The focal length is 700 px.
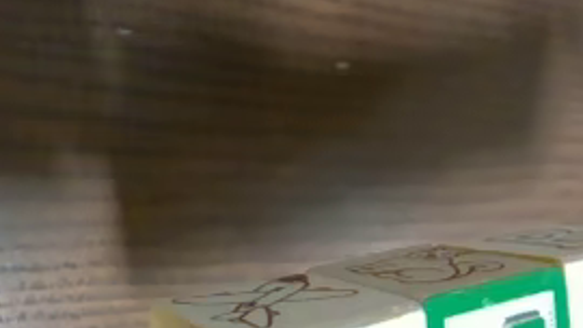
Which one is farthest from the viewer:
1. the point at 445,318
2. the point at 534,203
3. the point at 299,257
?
the point at 534,203

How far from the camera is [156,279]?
0.137 meters

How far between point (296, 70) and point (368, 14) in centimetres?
2.1

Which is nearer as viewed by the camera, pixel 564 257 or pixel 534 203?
pixel 564 257

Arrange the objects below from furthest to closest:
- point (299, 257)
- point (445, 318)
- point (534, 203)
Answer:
point (534, 203), point (299, 257), point (445, 318)

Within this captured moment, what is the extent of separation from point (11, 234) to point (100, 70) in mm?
32

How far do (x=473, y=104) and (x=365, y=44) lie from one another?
0.042 m

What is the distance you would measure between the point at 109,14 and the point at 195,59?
2.0cm

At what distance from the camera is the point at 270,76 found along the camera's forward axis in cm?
13.9

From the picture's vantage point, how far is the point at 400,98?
0.165m

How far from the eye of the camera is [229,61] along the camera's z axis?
5.20 inches

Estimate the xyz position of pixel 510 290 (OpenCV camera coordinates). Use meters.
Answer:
(0.031, 0.018, 0.110)

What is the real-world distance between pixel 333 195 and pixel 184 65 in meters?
0.052

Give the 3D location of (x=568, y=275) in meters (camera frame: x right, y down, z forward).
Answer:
(0.042, 0.017, 0.117)

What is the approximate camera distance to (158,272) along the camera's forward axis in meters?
0.137

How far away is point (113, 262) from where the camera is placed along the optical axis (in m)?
0.129

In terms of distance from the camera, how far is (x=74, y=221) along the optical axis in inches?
4.78

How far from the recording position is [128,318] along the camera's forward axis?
0.136 m

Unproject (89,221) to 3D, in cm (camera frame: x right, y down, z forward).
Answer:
(-3.7, 1.0, 12.4)

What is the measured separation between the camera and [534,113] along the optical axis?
200 millimetres

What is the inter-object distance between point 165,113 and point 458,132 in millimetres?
84

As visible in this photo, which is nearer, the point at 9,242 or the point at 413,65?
the point at 9,242

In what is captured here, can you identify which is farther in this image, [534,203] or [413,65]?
[534,203]
